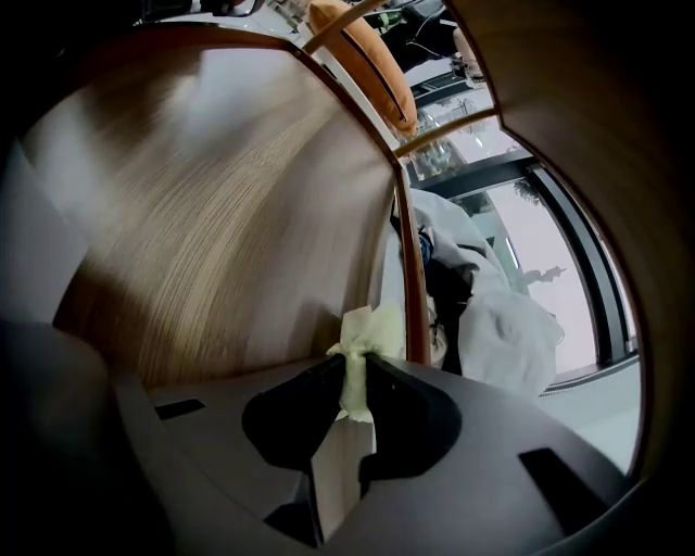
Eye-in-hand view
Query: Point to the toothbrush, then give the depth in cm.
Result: Not in this picture.
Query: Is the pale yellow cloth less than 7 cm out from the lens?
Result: No.
